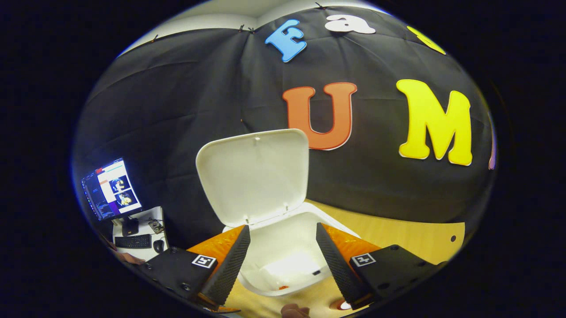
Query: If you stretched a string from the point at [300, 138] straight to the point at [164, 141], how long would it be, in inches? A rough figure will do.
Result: 33 inches.
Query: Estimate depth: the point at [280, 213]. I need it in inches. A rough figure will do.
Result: 12 inches.
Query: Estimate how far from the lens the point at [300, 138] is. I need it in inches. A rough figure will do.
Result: 10 inches.
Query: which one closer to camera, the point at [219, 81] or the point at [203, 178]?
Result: The point at [203, 178].
